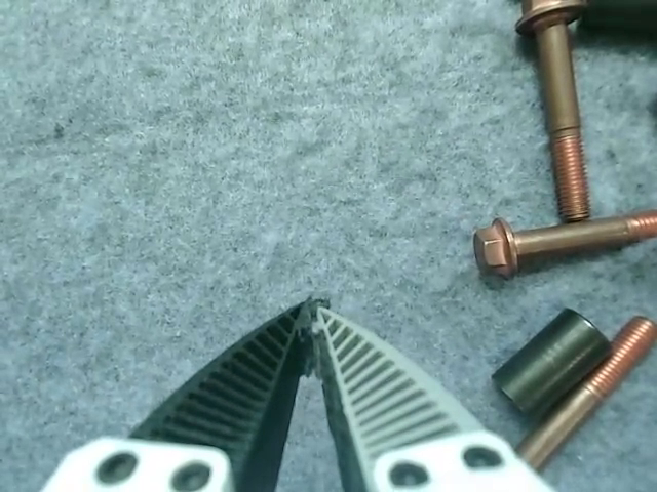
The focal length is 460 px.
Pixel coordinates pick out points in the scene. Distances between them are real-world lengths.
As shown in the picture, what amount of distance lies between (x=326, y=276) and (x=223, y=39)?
101 millimetres

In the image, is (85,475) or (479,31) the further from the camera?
(479,31)

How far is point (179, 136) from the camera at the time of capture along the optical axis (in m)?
0.182

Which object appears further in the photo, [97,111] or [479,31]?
[97,111]

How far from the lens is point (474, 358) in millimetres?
160

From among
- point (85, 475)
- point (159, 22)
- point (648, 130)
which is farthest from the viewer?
point (159, 22)

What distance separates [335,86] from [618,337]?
0.129 metres

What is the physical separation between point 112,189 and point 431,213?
4.96 inches

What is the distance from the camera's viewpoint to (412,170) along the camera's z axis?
6.55 inches

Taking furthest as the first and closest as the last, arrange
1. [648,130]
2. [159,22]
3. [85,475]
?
[159,22]
[648,130]
[85,475]

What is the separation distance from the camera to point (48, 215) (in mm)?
191

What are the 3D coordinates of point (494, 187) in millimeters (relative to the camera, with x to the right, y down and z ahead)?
(58, -20, 162)

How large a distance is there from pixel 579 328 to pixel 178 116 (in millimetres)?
161

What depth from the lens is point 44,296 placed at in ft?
0.623

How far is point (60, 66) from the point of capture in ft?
0.634

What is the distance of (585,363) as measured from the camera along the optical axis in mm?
141

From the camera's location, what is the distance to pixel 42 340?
18.9 centimetres

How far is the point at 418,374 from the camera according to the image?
10.0 cm

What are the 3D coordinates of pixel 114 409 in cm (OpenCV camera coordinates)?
(-8.4, 6.4, 18.2)

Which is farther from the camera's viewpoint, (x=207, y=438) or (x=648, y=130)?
(x=648, y=130)

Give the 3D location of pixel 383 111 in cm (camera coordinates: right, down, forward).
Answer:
(2.0, -4.9, 16.9)

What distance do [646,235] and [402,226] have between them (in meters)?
0.077
